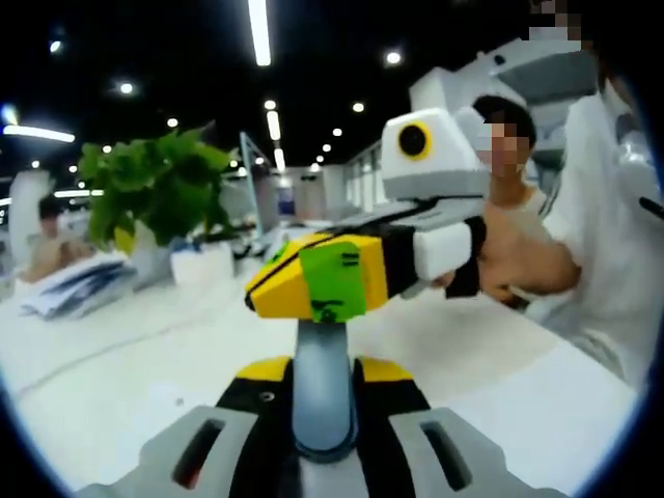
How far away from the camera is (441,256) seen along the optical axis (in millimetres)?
85

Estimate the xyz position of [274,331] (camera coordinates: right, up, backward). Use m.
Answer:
(-0.049, -0.063, -0.178)

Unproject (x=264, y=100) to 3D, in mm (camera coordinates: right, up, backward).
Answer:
(-1141, 2676, -2942)

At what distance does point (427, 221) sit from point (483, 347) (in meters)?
0.120

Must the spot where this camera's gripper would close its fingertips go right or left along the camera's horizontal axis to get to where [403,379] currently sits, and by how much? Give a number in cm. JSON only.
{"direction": "right", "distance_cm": 3.3}

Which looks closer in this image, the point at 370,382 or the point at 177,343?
the point at 370,382

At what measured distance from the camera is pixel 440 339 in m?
0.153

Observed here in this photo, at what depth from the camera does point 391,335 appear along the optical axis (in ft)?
0.549

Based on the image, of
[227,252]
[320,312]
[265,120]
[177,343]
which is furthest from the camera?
[265,120]

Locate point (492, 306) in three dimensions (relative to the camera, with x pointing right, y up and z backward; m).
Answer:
(0.177, -0.054, -0.192)

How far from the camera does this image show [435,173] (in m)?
0.126

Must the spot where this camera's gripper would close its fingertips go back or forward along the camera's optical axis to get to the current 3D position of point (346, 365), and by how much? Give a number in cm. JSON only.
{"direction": "back", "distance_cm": 4.5}

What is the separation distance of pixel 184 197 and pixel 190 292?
137 mm

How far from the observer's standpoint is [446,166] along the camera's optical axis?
118 mm

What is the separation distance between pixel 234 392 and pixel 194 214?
0.305 metres

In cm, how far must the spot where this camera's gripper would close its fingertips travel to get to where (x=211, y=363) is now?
8.8

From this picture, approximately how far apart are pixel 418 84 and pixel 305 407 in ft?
11.366

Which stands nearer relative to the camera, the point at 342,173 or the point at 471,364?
the point at 471,364

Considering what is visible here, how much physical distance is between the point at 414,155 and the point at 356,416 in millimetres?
154

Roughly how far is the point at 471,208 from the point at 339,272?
87 millimetres

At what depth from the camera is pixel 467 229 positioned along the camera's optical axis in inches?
3.53

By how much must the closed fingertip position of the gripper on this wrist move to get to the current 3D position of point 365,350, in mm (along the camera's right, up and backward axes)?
(28, -17, -27)

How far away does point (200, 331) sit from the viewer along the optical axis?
0.169 metres

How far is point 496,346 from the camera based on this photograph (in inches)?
5.06

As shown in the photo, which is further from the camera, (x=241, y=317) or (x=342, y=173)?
(x=342, y=173)

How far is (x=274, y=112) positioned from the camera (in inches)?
133.05

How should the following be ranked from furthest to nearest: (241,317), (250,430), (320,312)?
(241,317) > (320,312) > (250,430)
